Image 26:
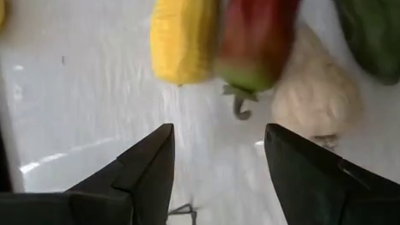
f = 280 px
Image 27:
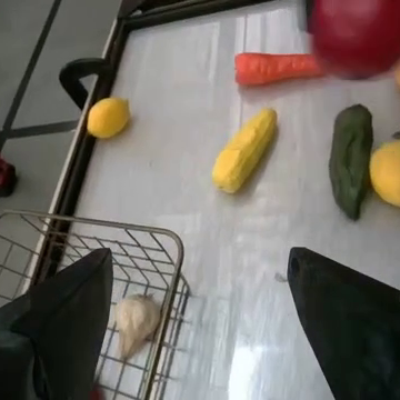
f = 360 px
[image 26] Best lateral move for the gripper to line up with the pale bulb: right.
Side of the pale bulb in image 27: left.
